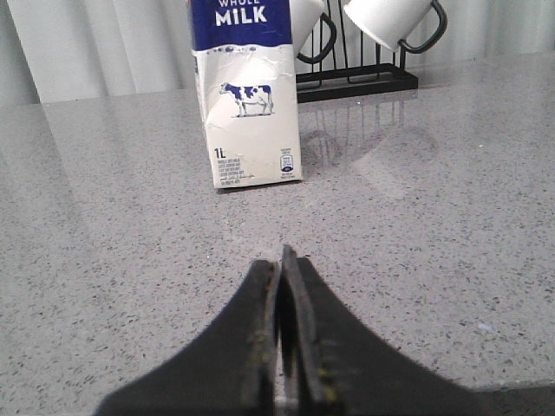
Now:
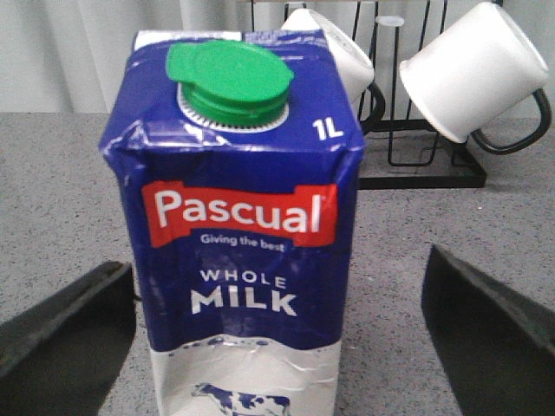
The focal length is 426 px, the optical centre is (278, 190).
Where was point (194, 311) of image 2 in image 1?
[217, 24]
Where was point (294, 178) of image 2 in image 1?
out of view
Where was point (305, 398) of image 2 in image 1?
[278, 86]
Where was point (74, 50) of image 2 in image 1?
[110, 46]
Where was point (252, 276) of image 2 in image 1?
[243, 1]
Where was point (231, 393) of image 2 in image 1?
[240, 88]
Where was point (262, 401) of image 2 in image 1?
[256, 91]
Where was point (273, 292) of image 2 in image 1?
[254, 8]
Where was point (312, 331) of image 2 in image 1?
[275, 33]
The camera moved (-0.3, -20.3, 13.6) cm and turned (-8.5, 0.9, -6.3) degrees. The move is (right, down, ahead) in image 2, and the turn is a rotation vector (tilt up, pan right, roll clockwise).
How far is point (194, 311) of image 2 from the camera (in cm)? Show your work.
Match in image 1: (217, 24)
Lens distortion: small
With the camera's turn undone = (217, 24) rotated by (8.5, -0.9, 6.3) degrees = (229, -61)
Disparity in y = -61 − 311 = -372 px
Pixels from centre = -61 − 190 = -251 px
Depth = (focal length × move down − pixels from centre × move ahead) ÷ disparity = (426 × (-20.3) − (-251) × 13.6) ÷ (-372) = (-8647.8 − (-3413.6)) ÷ (-372) = -5234.2 ÷ (-372) = 14.1 cm
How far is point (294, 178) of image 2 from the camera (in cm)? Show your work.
Match in image 1: out of view, so can't triangulate
Depth ≈ 11.5 cm
